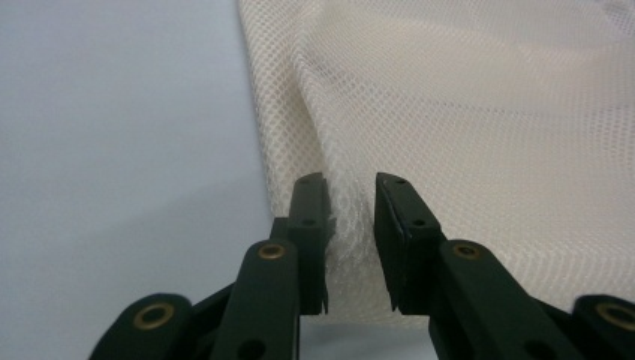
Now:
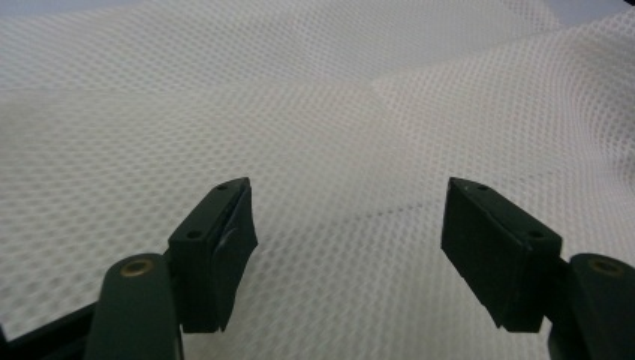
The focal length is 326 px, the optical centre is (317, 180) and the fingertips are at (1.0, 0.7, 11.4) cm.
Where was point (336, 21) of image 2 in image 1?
[490, 5]
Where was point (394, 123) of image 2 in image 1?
[531, 71]
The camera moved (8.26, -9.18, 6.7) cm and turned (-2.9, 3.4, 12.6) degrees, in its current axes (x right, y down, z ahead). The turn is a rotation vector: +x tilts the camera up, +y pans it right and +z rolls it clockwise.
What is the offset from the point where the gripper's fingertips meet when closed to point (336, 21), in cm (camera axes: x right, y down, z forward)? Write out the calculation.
In image 1: (490, 5)
Lens distortion: small
Without the rotation = (490, 5) rotated by (2.9, -3.4, -12.6) degrees = (427, -44)
Disparity in x = 427 - 336 = 91 px
Pixels from centre = 427 - 317 = 110 px
Depth = (focal length * move right - pixels from centre * move ahead) / disparity = (326 * 8.26 - 110 * 6.7) / 91 = (2692.76 - 737) / 91 = 1955.76 / 91 = 21.5 cm
Right of the camera = (x - centre x) * depth / focal length = (336 - 317) * 21.5 / 326 = 1.3 cm
Down from the camera = (y - centre y) * depth / focal length = (21 - 180) * 21.5 / 326 = -10.5 cm
From the fingertips = (right, down, depth) - fingertips = (1.3, -10.5, 21.5) - (1.0, 0.7, 11.4) = (0.3, -11.2, 10.1) cm
If I closed now, would that point be between the fingertips? no
